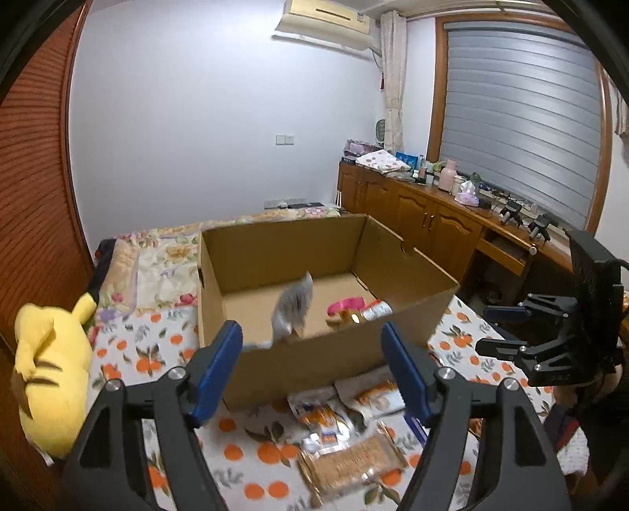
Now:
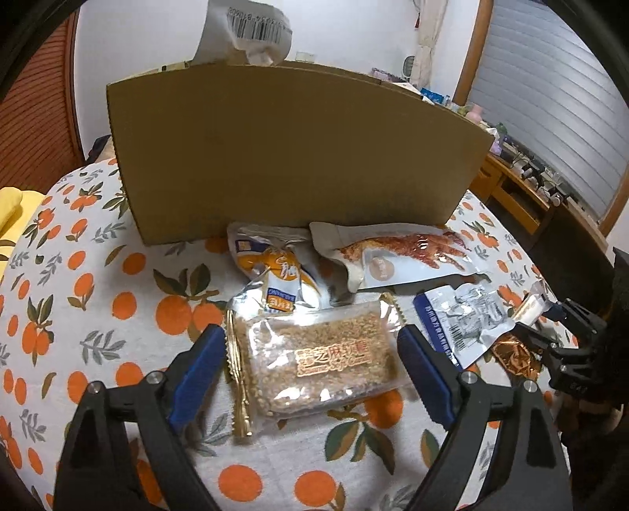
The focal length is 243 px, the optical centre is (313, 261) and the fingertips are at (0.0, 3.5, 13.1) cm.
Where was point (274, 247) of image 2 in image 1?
[318, 406]
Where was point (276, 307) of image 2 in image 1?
[327, 441]
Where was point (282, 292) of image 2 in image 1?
[329, 433]
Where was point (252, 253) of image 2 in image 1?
[307, 414]
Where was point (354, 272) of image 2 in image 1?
[365, 413]
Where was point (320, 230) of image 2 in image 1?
[342, 387]
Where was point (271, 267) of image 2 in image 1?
[320, 421]
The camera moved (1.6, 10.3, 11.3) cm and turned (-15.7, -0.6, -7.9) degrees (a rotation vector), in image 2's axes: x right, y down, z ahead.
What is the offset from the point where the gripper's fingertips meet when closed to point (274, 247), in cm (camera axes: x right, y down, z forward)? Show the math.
Same point in image 1: (318, 406)
Lens distortion: too large to triangulate
Depth ≈ 16.1 cm
Right of the camera = (x − centre x) × depth / focal length = (274 − 313) × 16.1 / 243 = -2.6 cm
Down from the camera = (y − centre y) × depth / focal length = (247 − 261) × 16.1 / 243 = -0.9 cm
From the fingertips = (right, down, depth) − fingertips = (-2.6, -0.9, 16.1) − (0.0, 3.5, 13.1) = (-2.6, -4.4, 3.0) cm
Is that point where the fingertips would close? no
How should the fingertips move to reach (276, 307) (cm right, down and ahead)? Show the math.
Same point in image 1: (327, 441)
Lens distortion: too large to triangulate
Depth ≈ 13.4 cm
Right of the camera = (x − centre x) × depth / focal length = (276 − 313) × 13.4 / 243 = -2.0 cm
Down from the camera = (y − centre y) × depth / focal length = (307 − 261) × 13.4 / 243 = 2.5 cm
From the fingertips = (right, down, depth) − fingertips = (-2.0, 2.5, 13.4) − (0.0, 3.5, 13.1) = (-2.0, -1.0, 0.3) cm
Is that point where the fingertips would close? maybe
